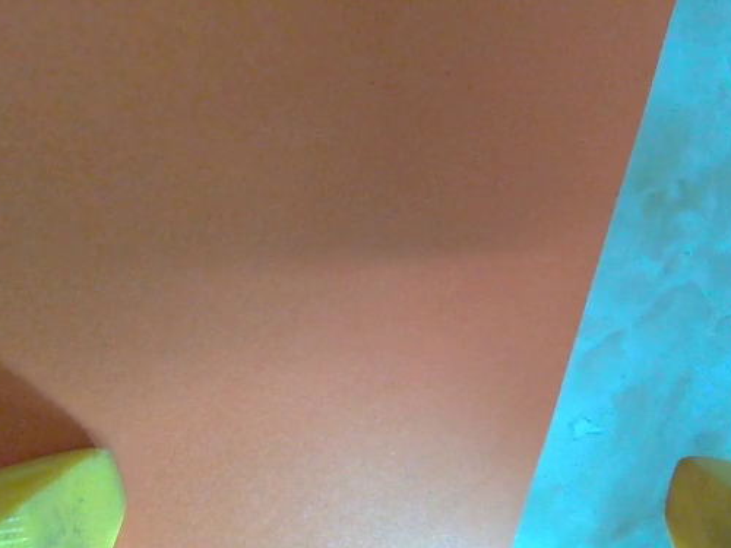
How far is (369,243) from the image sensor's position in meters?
0.107

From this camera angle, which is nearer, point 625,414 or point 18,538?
point 18,538

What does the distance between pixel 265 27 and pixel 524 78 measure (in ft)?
0.176

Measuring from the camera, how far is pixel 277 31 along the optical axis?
86 mm

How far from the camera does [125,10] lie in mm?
75

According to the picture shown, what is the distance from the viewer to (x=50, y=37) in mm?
73

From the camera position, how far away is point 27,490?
0.077 m

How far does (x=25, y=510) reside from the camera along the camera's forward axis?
7.4 cm

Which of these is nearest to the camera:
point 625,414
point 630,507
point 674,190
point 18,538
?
point 18,538

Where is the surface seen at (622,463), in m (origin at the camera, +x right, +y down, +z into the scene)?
(0.085, 0.063, 0.185)

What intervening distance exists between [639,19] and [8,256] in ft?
0.422

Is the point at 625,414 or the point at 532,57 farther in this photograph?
the point at 625,414

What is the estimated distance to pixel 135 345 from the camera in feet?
0.298

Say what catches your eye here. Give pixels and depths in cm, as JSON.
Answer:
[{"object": "sheet", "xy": [296, 209], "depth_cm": 9.7}]

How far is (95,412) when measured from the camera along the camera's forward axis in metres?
0.091

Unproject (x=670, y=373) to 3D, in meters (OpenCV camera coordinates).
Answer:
(0.099, 0.032, 0.182)

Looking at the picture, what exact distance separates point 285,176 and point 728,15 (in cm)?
12.2

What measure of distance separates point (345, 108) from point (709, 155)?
114 millimetres
